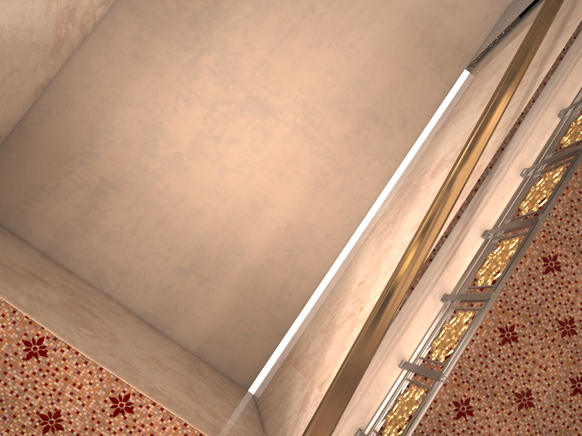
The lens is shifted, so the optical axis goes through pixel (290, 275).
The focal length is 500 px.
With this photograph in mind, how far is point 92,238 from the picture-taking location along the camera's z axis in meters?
5.72

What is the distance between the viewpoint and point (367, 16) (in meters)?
6.30

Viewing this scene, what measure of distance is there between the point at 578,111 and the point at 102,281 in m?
4.86

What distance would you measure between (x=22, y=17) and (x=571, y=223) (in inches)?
199

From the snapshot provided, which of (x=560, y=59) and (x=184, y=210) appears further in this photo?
(x=184, y=210)

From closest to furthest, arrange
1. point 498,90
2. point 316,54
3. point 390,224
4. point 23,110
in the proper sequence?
point 498,90 < point 390,224 < point 23,110 < point 316,54

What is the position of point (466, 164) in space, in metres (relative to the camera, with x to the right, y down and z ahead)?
(1.04, -0.65, 2.95)

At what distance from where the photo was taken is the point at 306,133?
6110mm

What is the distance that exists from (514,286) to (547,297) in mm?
231

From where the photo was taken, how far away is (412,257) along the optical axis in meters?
2.67

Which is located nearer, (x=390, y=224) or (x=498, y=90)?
(x=498, y=90)

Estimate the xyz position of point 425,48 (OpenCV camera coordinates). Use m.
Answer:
(1.71, -2.89, 6.38)

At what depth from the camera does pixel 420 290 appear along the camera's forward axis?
293cm

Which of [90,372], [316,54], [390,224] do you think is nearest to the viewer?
[90,372]

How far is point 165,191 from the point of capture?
19.2 ft

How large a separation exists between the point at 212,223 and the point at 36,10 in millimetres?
2699

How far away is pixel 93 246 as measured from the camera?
5714mm

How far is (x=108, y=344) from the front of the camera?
135 inches

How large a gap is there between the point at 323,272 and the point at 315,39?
9.49ft

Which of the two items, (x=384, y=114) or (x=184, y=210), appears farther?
(x=384, y=114)

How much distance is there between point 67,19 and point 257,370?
14.3ft

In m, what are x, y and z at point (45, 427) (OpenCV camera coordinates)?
(-1.35, 0.83, 2.75)

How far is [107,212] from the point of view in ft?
18.9
